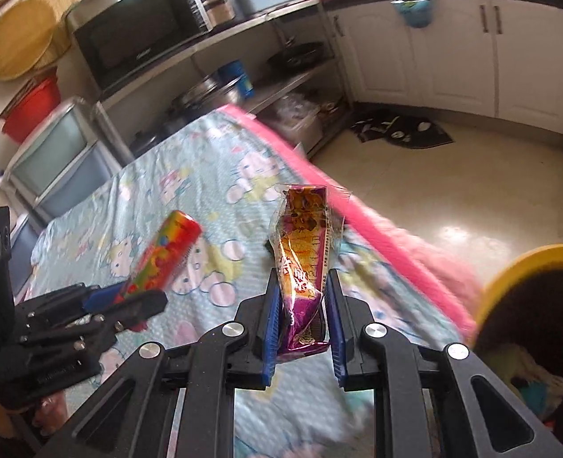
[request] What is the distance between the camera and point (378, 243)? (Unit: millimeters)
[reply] 232 mm.
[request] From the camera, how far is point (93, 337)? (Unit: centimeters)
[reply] 11.5 cm.
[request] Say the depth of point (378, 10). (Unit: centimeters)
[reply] 90.3 cm.
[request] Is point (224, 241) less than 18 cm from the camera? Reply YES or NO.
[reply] NO.
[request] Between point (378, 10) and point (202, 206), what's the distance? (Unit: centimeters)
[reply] 123.9 cm.
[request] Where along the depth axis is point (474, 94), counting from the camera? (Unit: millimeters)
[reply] 917 mm.
